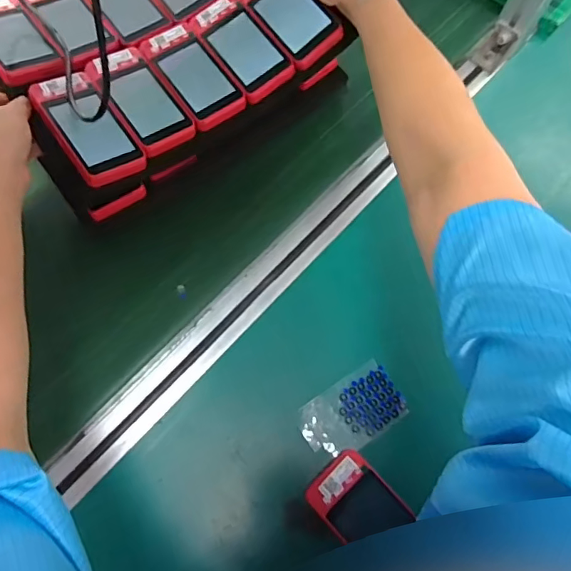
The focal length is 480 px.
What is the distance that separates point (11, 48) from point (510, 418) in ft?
2.099

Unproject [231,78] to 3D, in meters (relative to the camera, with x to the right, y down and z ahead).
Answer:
(-0.057, -0.219, 0.508)

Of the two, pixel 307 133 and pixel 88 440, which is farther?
pixel 307 133

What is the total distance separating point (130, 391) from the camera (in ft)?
1.513

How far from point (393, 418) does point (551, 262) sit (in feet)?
0.775

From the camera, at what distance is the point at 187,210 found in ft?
1.838

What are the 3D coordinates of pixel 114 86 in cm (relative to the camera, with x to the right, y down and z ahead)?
(-18.5, -21.5, 51.6)

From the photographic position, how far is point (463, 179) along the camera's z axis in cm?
34.3

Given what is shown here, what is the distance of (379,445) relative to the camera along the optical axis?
45.3 cm

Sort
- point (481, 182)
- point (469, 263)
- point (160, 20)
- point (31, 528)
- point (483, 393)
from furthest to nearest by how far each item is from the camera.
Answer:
1. point (160, 20)
2. point (481, 182)
3. point (469, 263)
4. point (483, 393)
5. point (31, 528)

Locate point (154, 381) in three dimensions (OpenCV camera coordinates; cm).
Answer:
(-12.9, 9.5, 46.7)

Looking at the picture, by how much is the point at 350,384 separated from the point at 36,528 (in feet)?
0.989

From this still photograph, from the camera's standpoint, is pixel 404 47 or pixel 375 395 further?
pixel 375 395

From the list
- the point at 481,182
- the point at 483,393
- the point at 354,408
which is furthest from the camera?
the point at 354,408

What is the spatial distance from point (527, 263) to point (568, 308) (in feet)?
0.133

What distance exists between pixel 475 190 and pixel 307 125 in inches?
12.21

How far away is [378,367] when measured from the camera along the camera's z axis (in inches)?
18.94

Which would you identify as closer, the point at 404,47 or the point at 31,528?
the point at 31,528

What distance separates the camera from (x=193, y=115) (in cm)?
48.8

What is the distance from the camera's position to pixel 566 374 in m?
0.232

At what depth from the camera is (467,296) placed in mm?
303

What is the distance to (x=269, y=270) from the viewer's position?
521 mm

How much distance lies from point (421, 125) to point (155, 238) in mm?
309
